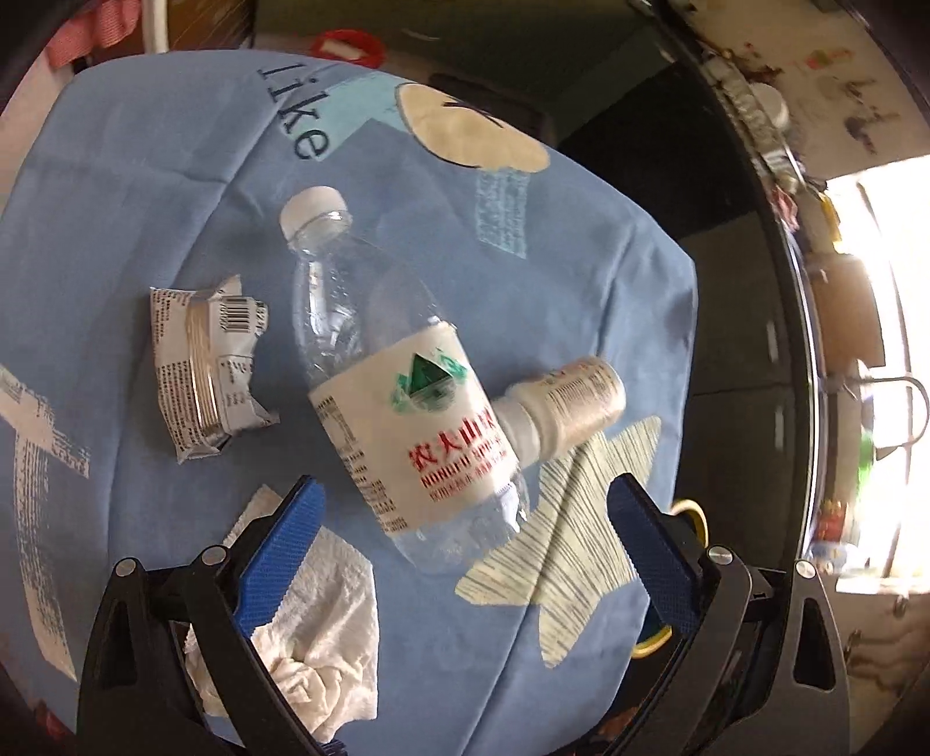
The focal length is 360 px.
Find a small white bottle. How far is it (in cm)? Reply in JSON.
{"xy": [573, 405], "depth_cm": 17.8}
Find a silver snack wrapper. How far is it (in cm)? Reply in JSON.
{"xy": [201, 367], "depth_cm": 11.5}
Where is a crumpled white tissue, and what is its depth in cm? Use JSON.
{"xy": [326, 628], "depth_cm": 14.4}
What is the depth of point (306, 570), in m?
0.15
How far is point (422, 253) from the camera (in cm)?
19.2
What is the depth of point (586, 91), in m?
0.97
